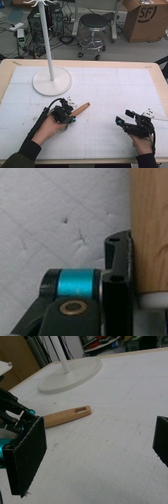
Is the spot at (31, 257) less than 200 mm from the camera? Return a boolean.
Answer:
True
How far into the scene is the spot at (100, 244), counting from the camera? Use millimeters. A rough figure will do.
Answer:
It's roughly 113 mm from the lens.
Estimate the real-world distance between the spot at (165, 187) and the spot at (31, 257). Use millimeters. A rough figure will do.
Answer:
approx 56 mm
